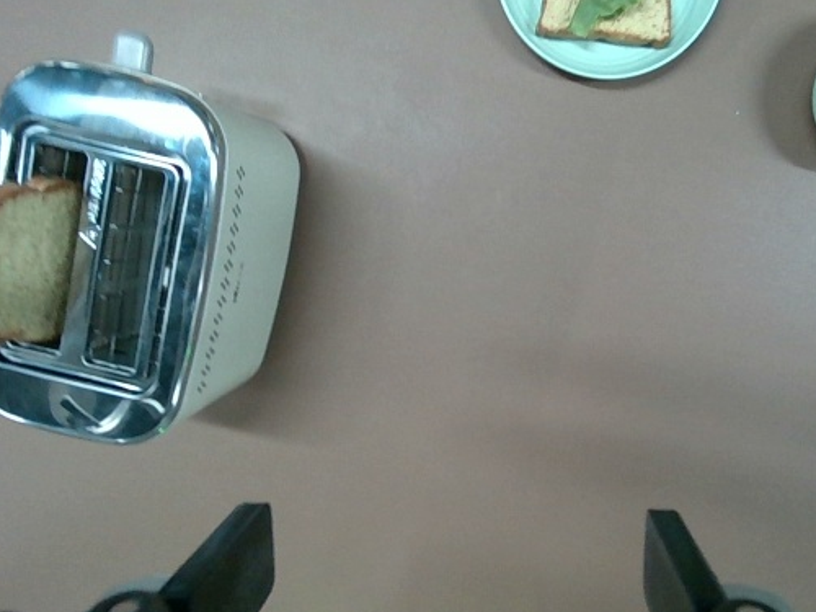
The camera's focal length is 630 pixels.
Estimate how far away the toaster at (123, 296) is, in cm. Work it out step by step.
Physical size ~ 25.2 cm
Opposite edges: (101, 439), (158, 78)
Size in the image = sqrt((158 - 101)**2 + (439 - 78)**2) = 365 px
Depth = focal length * physical size / size in the image = 630 * 25.2 / 365 = 43.5 cm
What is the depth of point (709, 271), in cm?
59.4
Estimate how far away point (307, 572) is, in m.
0.635
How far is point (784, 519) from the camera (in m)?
0.624
